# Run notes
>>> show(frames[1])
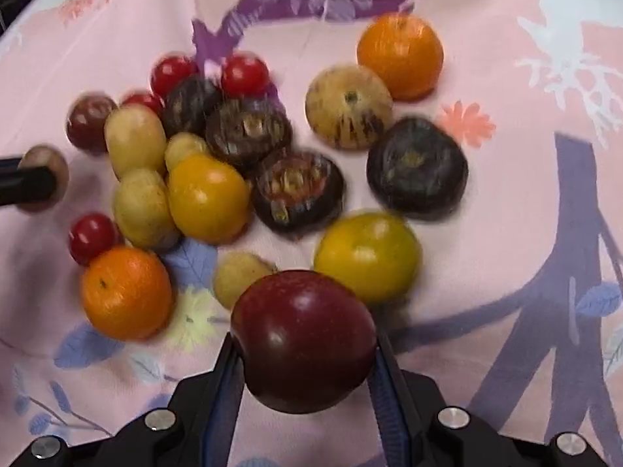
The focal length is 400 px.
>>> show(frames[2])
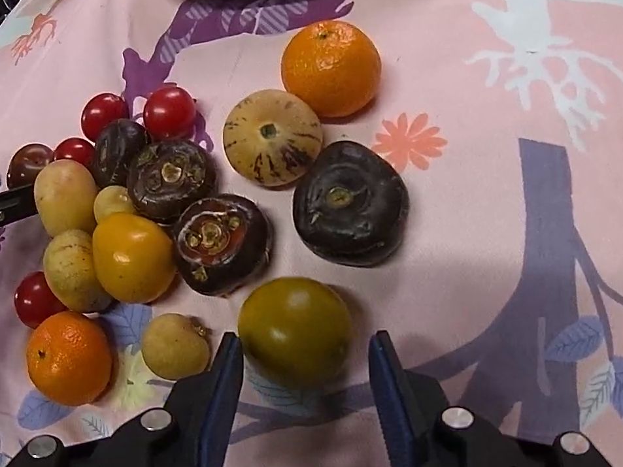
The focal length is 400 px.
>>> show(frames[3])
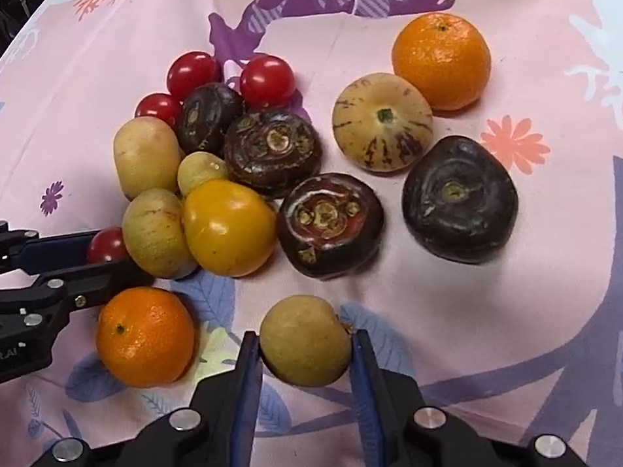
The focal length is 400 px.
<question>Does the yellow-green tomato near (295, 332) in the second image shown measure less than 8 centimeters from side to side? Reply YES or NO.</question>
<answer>YES</answer>
